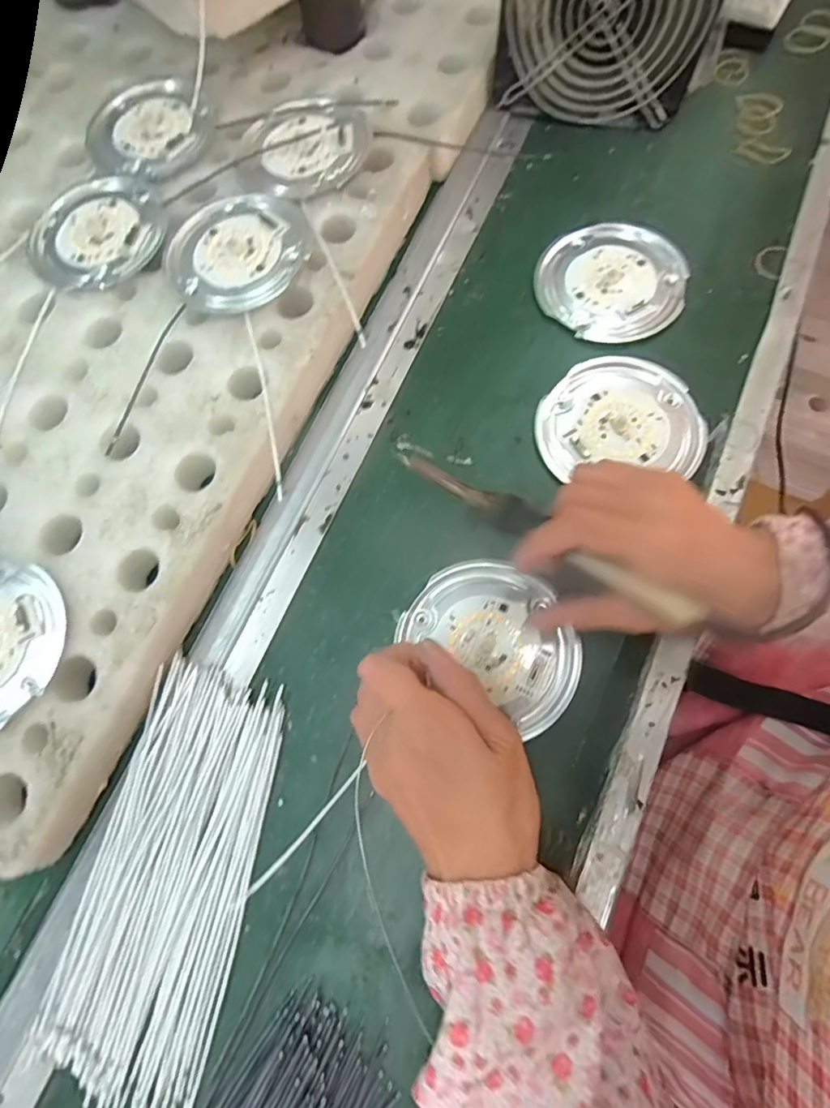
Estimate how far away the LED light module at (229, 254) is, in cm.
36.3
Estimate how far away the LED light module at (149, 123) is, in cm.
40.2
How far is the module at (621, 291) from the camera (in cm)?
37.3
